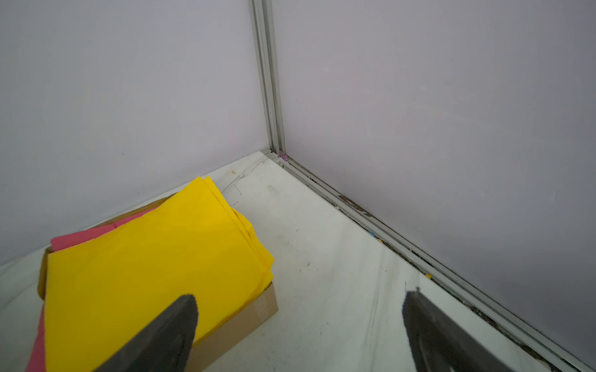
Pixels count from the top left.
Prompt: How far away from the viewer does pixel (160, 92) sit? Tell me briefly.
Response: The distance from the camera to pixel (160, 92) is 378 mm.

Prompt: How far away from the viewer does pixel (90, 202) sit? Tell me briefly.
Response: The distance from the camera to pixel (90, 202) is 387 mm.

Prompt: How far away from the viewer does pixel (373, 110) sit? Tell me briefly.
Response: The distance from the camera to pixel (373, 110) is 323 mm.

